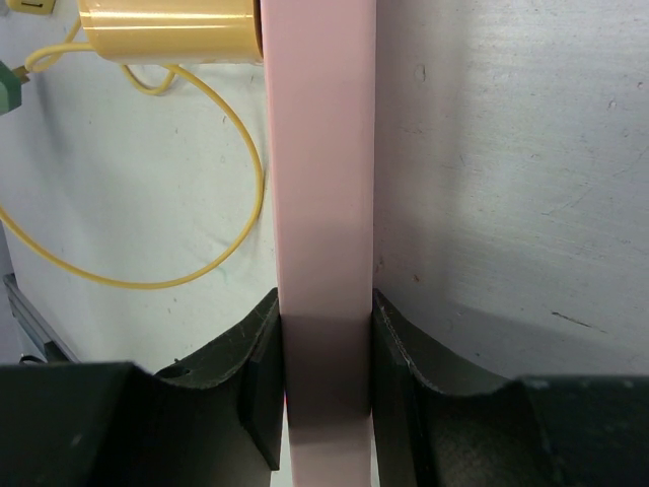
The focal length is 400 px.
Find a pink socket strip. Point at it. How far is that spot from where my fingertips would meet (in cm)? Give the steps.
Where the fingertips would meet: pixel (328, 298), depth ≈ 14.9 cm
Pink socket strip: pixel (318, 43), depth ≈ 8.9 cm
Forward = object depth - fingertip depth = 8.9 - 14.9 = -6.0 cm
Right of the fingertips ≈ -0.2 cm
Down from the fingertips ≈ -6.5 cm
Straight-line distance = sqrt(forward^2 + right^2 + down^2) = sqrt((-6.0)^2 + (-0.2)^2 + (-6.5)^2) = 8.8 cm
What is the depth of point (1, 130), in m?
0.411
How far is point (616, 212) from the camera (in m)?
0.093
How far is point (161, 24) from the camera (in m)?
0.095
